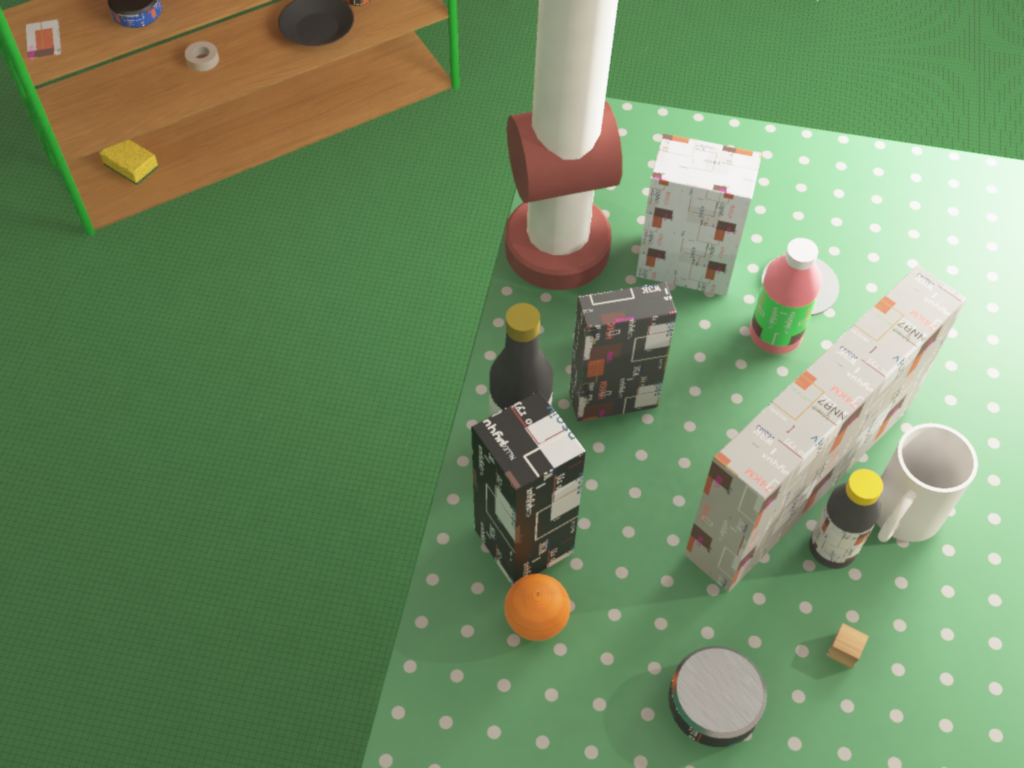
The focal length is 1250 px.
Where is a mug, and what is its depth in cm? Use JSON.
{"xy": [931, 466], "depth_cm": 123.3}
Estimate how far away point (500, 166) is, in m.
2.459
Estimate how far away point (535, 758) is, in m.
1.111
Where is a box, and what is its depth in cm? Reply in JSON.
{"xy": [696, 213], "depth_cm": 129.3}
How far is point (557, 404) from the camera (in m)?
1.313
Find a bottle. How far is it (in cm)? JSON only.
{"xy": [847, 520], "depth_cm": 113.6}
